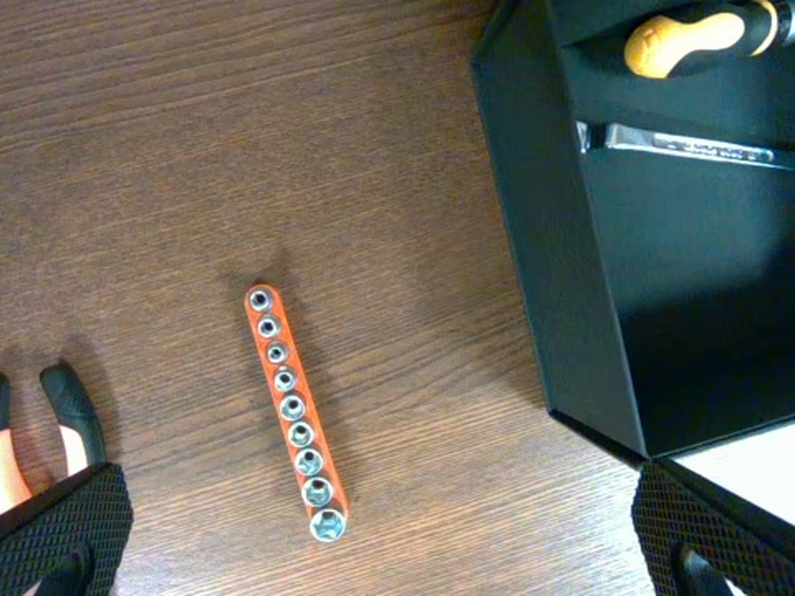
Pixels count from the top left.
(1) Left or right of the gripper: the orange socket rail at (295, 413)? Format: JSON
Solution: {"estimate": "left"}
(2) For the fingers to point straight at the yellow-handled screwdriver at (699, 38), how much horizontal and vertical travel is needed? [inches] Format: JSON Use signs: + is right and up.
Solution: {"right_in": 5.6, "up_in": 2.8}
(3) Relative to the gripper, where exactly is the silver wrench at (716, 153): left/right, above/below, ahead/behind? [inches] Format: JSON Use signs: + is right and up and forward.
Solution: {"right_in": 6.5, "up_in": 0.8, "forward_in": 8.0}
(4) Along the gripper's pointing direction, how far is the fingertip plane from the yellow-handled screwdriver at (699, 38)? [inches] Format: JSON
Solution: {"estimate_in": 7.8}
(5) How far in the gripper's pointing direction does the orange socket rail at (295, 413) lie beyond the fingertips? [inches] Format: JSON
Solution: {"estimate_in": 4.8}
